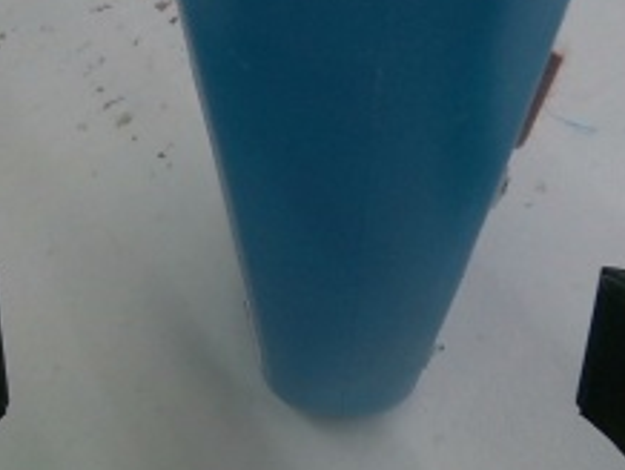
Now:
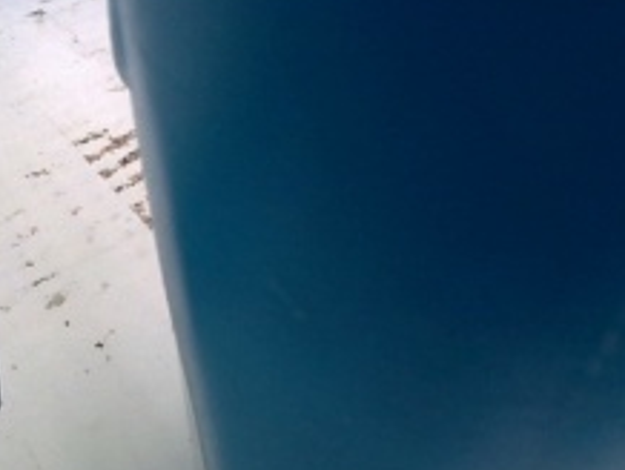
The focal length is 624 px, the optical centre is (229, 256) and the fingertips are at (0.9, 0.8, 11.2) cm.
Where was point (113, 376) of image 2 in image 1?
[173, 180]
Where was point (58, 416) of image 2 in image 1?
[133, 212]
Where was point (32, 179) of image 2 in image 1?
[97, 13]
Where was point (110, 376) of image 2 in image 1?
[171, 180]
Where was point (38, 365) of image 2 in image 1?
[113, 171]
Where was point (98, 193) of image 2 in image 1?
[156, 24]
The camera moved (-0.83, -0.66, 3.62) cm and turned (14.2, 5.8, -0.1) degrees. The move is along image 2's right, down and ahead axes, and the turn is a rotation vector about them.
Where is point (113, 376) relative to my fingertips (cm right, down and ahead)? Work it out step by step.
Same point in image 1: (173, 180)
Lens distortion: small
With the camera's turn undone = (173, 180) rotated by (-14.2, -5.8, 0.1) degrees = (108, 335)
Disparity in y = 335 - 376 = -41 px
Pixels from centre = 335 - 256 = 79 px
Depth = (focal length * move down - pixels from centre * move ahead) / disparity = (624 * (-0.66) - 79 * 3.62) / (-41) = (-411.84 - 285.98) / (-41) = -697.82 / (-41) = 17.0 cm
Right of the camera = (x - centre x) * depth / focal length = (113 - 229) * 17.0 / 624 = -3.2 cm
Down from the camera = (y - centre y) * depth / focal length = (376 - 256) * 17.0 / 624 = 3.3 cm
Offset = (right, down, depth) - fingertips = (-3.2, 3.3, 17.0) - (0.9, 0.8, 11.2) = (-4.1, 2.5, 5.8) cm
Would the fingertips close on that exact spot? no
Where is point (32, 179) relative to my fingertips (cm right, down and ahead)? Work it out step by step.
Same point in image 1: (97, 13)
Lens distortion: small
With the camera's turn undone = (97, 13) rotated by (-14.2, -5.8, 0.1) degrees = (40, 174)
Disparity in x = 40 - 32 = 8 px, too small to triangulate
Depth ~ 23.0 cm
Right of the camera = (x - centre x) * depth / focal length = (32 - 229) * 23.0 / 624 = -7.3 cm
Down from the camera = (y - centre y) * depth / focal length = (179 - 256) * 23.0 / 624 = -2.8 cm
Offset = (right, down, depth) - fingertips = (-7.3, -2.8, 23.0) - (0.9, 0.8, 11.2) = (-8.2, -3.6, 11.8) cm
Would the fingertips close on that exact spot? no
